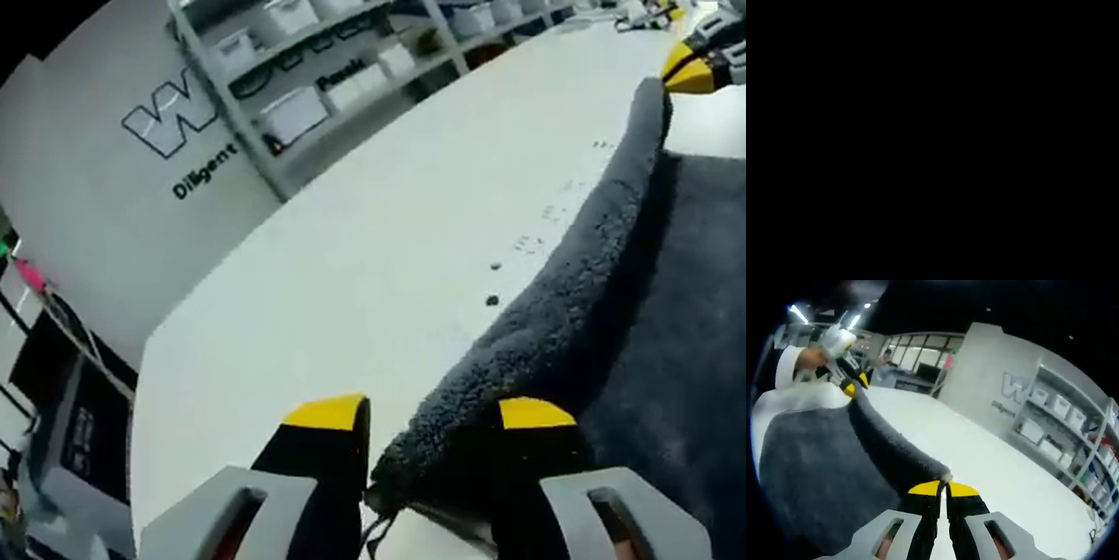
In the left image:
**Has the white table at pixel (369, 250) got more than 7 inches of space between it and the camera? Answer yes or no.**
yes

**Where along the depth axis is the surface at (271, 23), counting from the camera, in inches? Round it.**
Maybe 53 inches.

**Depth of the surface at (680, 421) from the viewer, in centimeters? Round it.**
Its depth is about 9 centimeters.

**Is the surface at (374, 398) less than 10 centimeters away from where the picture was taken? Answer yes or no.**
no

